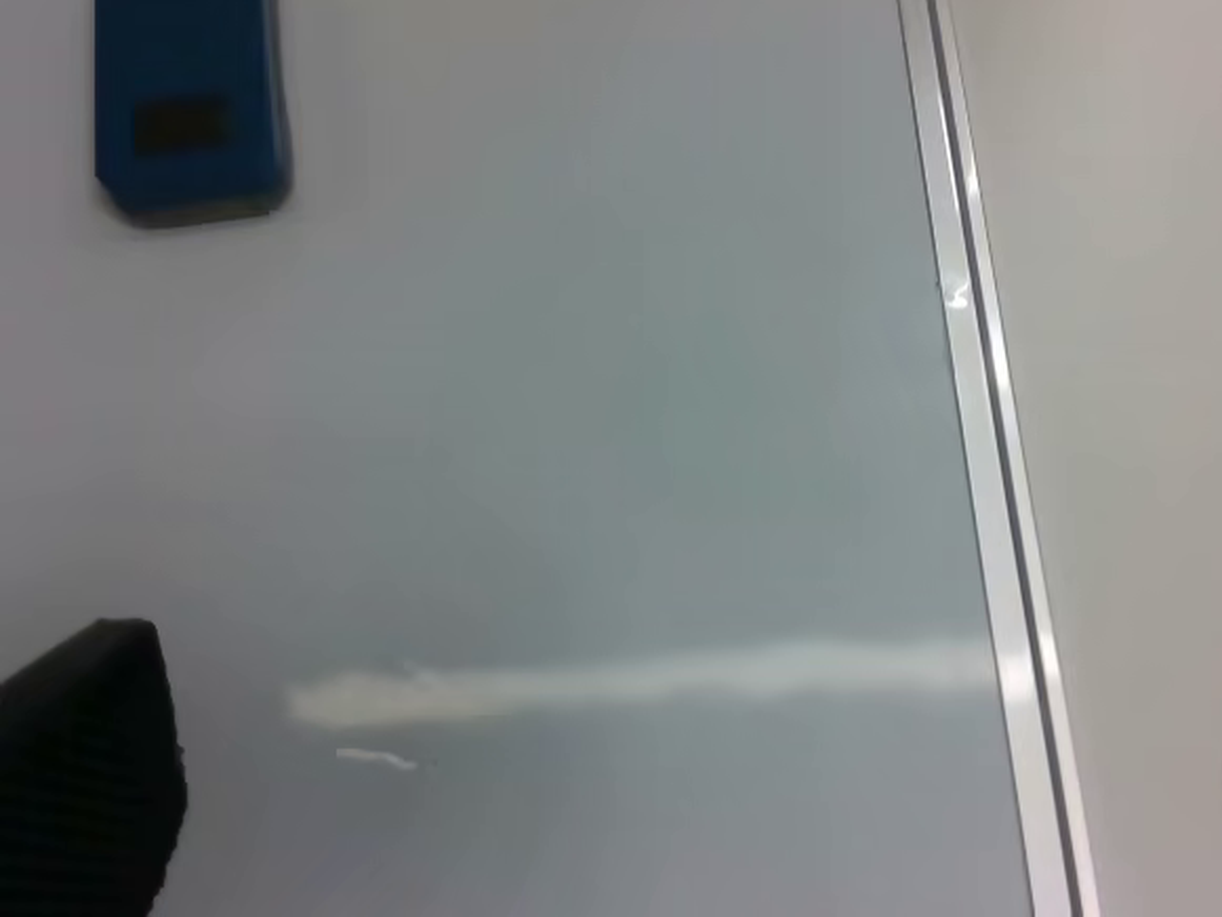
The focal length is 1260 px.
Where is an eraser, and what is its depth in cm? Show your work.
Position in the image: (186, 62)
Opposite edges: (93, 67), (280, 67)
Size in the image = 280 − 93 = 187 px
Real size ≈ 5.8 cm
Distance = focal length × real size ÷ size in the image = 1260 × 5.8 ÷ 187 = 39.1 cm
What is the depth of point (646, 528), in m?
0.371
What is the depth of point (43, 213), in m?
0.418
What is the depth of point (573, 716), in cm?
34.9
